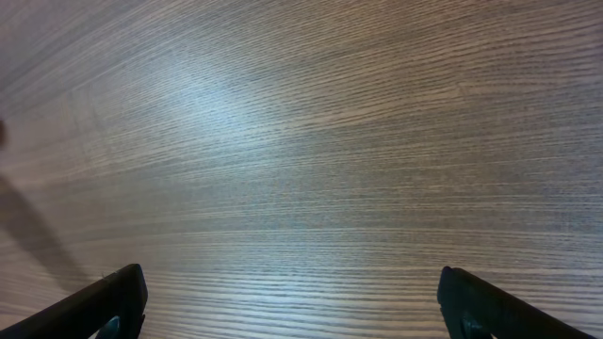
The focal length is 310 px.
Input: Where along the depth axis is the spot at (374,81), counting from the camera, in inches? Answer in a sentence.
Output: The spot at (374,81) appears at a camera distance of 8.8 in.
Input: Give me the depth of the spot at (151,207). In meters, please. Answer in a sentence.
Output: The spot at (151,207) has a depth from the camera of 0.336 m.
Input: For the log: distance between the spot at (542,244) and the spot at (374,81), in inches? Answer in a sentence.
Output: Going straight from the spot at (542,244) to the spot at (374,81) covers 6.2 in.
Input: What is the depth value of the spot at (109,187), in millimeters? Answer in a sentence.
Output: The spot at (109,187) is at a depth of 356 mm.
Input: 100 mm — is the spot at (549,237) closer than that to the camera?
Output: nope
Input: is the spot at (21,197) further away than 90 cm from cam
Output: nope
